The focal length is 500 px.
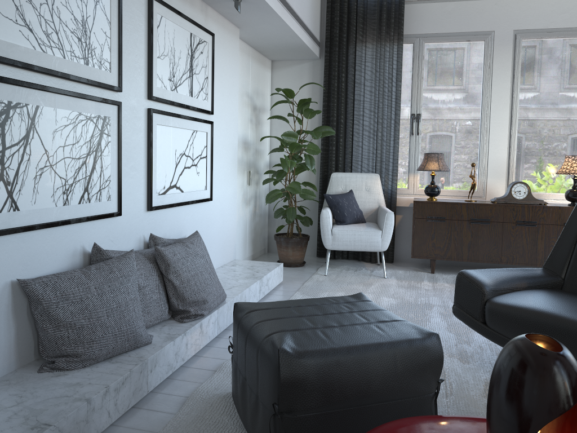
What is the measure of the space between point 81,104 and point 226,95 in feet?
5.27

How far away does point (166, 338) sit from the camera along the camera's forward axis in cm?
209

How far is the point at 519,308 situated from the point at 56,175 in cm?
185

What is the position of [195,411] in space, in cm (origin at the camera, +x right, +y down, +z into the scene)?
(-33, 77, 178)

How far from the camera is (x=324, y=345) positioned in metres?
1.47

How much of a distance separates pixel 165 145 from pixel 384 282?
6.66 feet

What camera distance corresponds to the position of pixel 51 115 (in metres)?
1.85

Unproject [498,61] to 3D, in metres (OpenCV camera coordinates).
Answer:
(1.83, -1.18, 4.36)

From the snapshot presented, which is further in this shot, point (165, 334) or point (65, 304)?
point (165, 334)

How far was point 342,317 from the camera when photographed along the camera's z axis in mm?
1712

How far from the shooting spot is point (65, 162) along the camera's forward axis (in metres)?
1.93

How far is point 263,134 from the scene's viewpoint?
4735mm

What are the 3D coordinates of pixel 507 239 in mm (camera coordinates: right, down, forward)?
(1739, 340, 3966)

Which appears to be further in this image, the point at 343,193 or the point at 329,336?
the point at 343,193

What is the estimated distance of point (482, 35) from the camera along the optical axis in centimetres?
438

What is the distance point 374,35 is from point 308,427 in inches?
148

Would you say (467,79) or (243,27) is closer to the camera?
(243,27)

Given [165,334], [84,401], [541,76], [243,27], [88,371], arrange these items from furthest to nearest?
1. [541,76]
2. [243,27]
3. [165,334]
4. [88,371]
5. [84,401]

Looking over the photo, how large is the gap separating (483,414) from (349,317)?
2.07ft

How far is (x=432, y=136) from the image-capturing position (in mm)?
4560

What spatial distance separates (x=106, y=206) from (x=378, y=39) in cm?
315

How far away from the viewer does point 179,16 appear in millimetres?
2780

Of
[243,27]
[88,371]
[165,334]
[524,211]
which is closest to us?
[88,371]
